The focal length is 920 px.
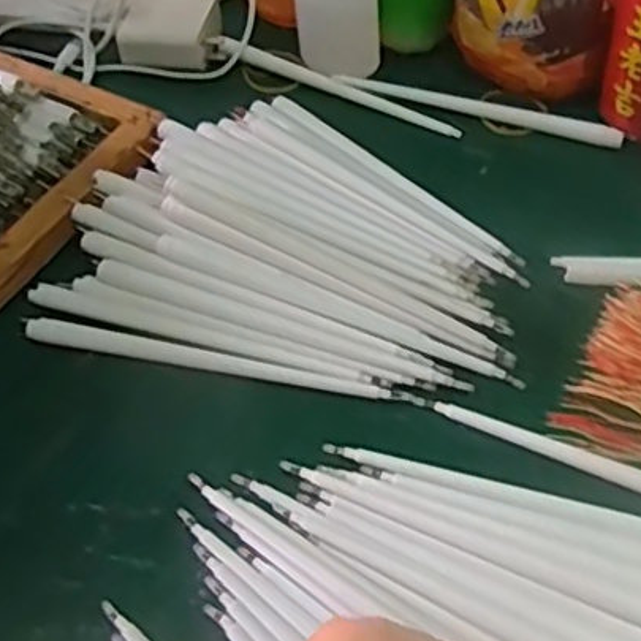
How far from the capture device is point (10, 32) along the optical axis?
63.2 cm

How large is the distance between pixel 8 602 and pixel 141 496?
6.4 cm

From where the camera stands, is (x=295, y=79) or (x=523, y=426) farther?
(x=295, y=79)

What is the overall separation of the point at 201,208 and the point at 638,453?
0.24m

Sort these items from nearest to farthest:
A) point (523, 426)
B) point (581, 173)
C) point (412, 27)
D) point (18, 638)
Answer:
point (18, 638) → point (523, 426) → point (581, 173) → point (412, 27)

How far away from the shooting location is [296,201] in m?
0.49

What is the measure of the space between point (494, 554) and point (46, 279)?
270 mm

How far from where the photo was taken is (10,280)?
480 millimetres

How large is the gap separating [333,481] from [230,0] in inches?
15.50

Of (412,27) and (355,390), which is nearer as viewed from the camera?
(355,390)

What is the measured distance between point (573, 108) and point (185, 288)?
10.48 inches

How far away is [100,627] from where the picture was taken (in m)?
0.38

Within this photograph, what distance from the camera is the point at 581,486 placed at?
40.4 cm

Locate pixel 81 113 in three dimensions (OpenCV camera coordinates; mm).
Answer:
(-145, -126, 548)

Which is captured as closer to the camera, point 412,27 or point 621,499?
point 621,499

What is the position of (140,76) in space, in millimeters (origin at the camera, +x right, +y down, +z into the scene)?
(-124, -167, 614)

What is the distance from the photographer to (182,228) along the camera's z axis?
0.47 m

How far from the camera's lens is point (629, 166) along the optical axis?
521 mm

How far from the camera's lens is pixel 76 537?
1.318ft

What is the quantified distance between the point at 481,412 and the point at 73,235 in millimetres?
238

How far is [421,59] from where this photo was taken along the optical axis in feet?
1.95

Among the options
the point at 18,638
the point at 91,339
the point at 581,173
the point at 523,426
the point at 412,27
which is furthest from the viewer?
the point at 412,27

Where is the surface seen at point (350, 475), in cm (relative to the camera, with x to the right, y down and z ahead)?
(1.3, 6.5, 40.5)
